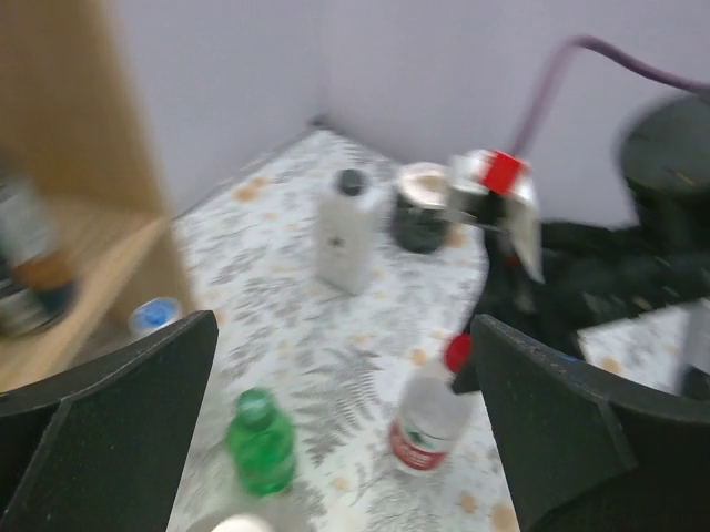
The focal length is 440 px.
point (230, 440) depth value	14 in.
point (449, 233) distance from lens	26 in.
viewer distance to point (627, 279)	10 in.
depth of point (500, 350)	5 in.
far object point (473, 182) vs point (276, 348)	Point (276, 348).
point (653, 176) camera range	7 in.
